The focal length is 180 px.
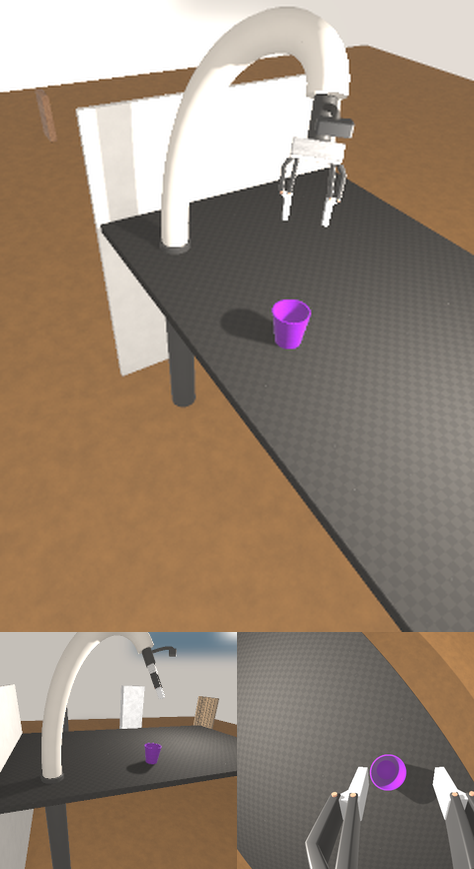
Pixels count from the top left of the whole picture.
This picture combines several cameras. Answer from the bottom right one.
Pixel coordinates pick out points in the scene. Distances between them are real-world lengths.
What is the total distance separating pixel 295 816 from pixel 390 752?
1.197 feet

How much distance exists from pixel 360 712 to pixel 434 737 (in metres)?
0.232

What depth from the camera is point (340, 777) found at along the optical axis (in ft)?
1.684

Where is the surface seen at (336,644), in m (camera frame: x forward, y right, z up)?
(0.532, -0.077, 0.358)

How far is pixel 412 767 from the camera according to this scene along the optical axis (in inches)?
19.26

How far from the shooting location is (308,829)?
52.2 centimetres

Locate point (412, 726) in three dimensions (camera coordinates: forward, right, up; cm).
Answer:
(49.3, 16.3, 7.2)

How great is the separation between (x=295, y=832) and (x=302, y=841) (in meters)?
0.037

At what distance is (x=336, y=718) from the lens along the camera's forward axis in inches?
20.50

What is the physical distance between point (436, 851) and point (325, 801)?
1.285 ft

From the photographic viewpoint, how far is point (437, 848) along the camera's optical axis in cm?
46.9

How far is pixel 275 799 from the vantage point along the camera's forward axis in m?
0.538

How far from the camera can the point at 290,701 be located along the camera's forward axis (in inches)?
21.35

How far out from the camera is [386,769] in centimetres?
49.4
